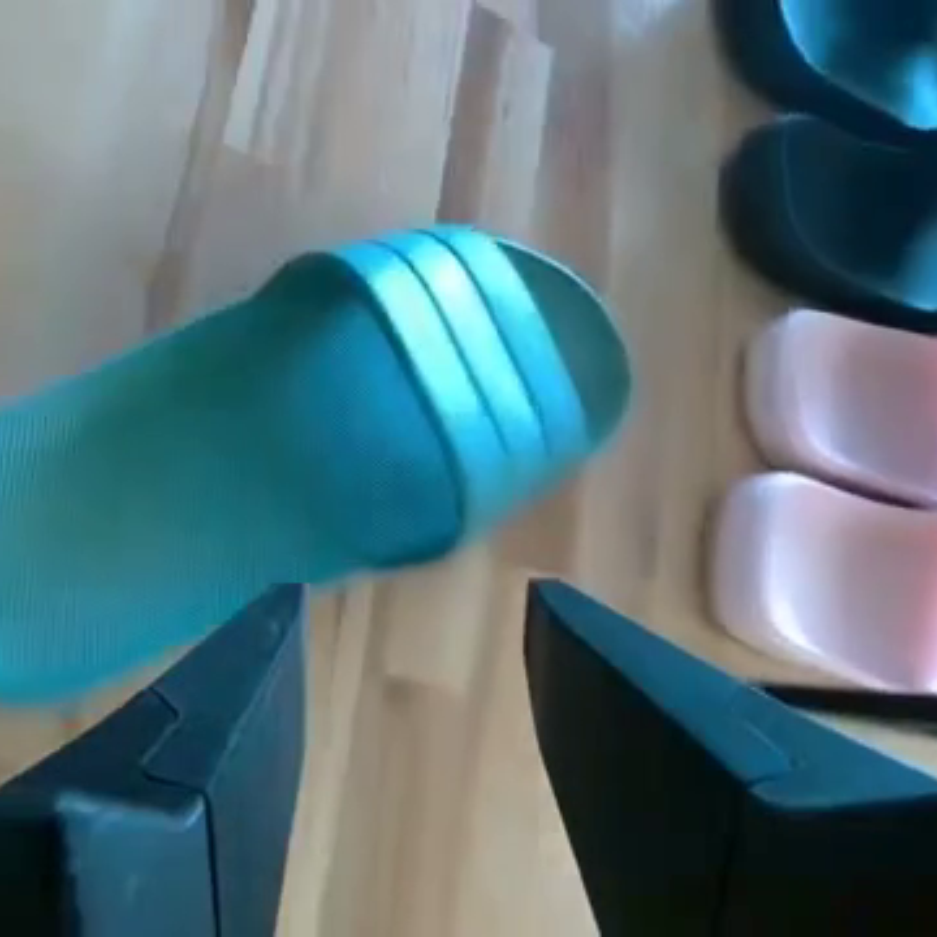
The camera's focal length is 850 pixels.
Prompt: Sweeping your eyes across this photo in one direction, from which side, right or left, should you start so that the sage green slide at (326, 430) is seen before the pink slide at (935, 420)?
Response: Left.

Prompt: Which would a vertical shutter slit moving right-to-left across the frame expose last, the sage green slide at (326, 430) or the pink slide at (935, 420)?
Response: The sage green slide.

